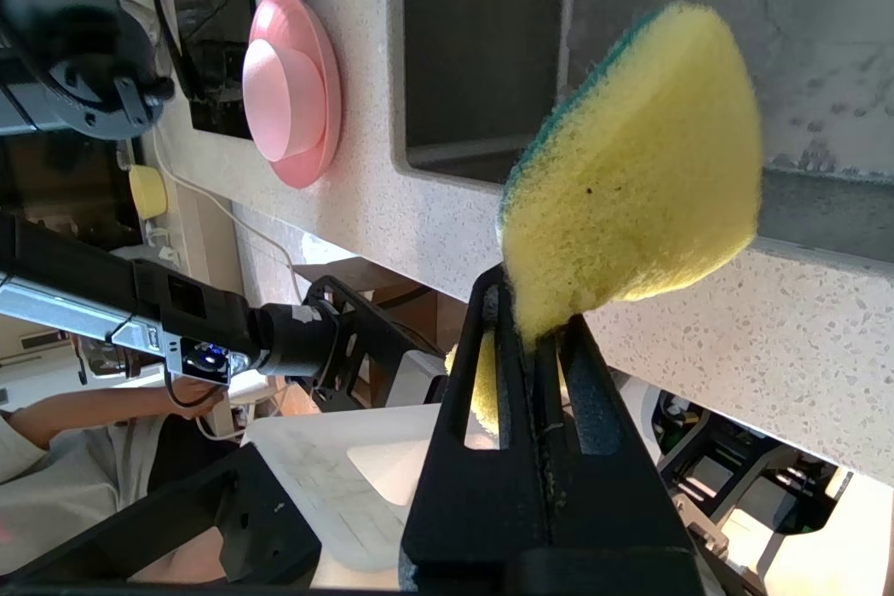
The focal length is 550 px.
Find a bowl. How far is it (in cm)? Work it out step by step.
Position in the image: (282, 79)
Edges: (280, 47), (289, 156)
Apparent size = sqrt((289 - 280)^2 + (156 - 47)^2) = 109 px
Actual size: about 10.4 cm
Distance = focal length * actual size / apparent size = 550 * 10.4 / 109 = 52.5 cm
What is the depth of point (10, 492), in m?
1.18
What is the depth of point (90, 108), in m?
0.34
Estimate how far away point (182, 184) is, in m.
1.09
